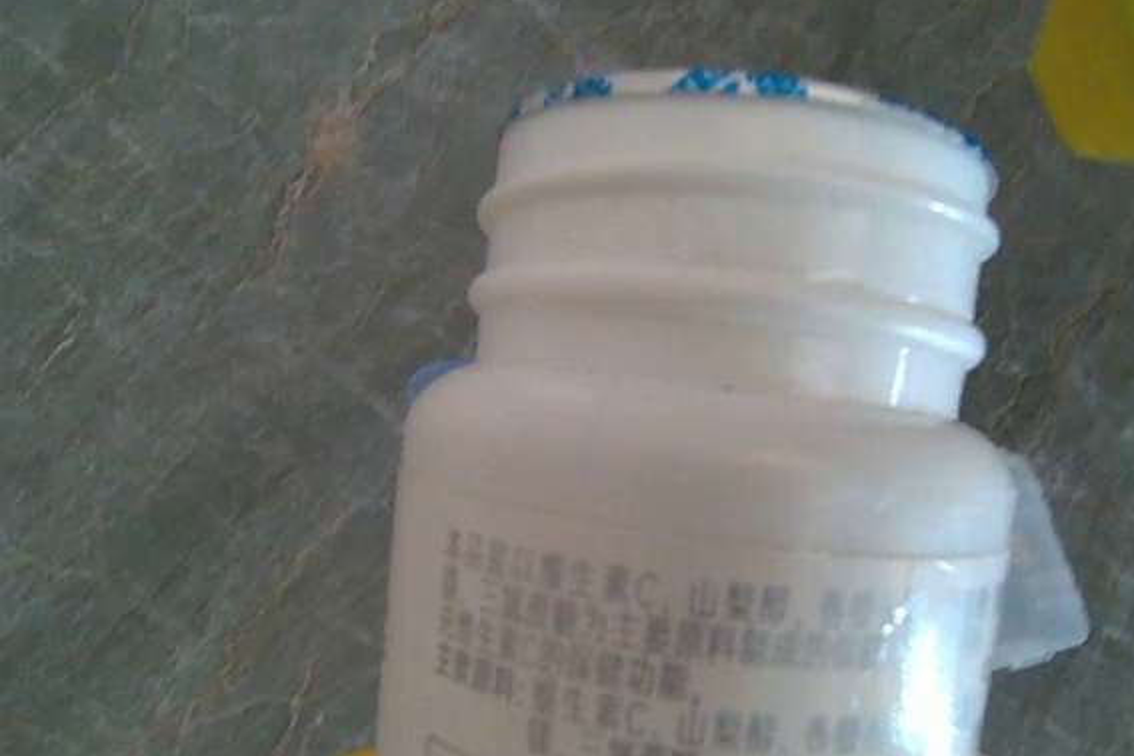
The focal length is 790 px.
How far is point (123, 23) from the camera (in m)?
0.18
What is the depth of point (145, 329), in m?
0.16
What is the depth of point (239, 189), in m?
0.17
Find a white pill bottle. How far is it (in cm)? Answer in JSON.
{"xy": [701, 555], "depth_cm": 4.8}
